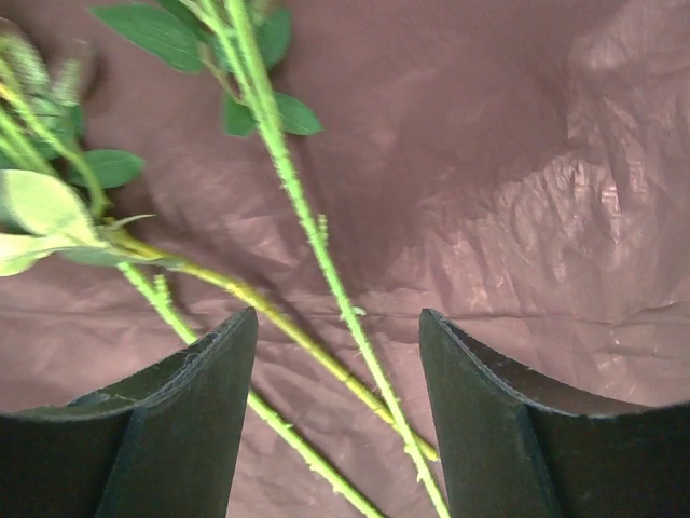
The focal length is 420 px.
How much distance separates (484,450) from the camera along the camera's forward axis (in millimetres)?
84

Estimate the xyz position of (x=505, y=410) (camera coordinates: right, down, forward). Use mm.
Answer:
(28, 26, 74)

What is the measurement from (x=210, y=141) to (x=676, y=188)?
0.223m

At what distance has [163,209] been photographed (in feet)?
0.691

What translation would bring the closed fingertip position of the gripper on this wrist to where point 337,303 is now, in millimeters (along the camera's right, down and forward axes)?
(-1, 1, 66)

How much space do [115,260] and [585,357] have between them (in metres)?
0.241

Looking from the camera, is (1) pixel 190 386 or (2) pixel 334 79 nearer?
(1) pixel 190 386

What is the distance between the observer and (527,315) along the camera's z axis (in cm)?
21.6

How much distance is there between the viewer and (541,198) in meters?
0.205

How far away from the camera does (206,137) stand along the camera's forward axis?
20.7 centimetres

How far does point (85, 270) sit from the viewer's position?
0.213 metres

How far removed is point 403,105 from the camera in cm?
20.4

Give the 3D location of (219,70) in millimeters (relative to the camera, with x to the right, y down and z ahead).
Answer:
(-58, -88, 195)

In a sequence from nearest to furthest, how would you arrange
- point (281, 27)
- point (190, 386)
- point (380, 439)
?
point (190, 386), point (281, 27), point (380, 439)

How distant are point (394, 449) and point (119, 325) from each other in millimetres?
159

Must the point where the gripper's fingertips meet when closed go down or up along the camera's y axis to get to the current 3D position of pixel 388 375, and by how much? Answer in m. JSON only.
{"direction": "down", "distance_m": 0.039}

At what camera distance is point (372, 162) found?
208 millimetres

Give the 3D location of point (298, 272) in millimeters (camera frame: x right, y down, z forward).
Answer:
(-23, 6, 214)

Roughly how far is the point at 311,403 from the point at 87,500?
171 millimetres

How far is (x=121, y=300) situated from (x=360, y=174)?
0.452 ft

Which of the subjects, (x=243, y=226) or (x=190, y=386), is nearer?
(x=190, y=386)

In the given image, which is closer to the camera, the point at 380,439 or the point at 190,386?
the point at 190,386

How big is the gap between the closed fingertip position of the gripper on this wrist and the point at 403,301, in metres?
0.074

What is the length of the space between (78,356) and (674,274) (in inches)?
12.01

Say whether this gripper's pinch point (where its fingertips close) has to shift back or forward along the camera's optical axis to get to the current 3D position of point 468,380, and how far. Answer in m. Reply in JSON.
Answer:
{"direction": "back", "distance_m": 0.055}

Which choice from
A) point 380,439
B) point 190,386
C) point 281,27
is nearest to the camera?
point 190,386

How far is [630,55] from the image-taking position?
0.185m
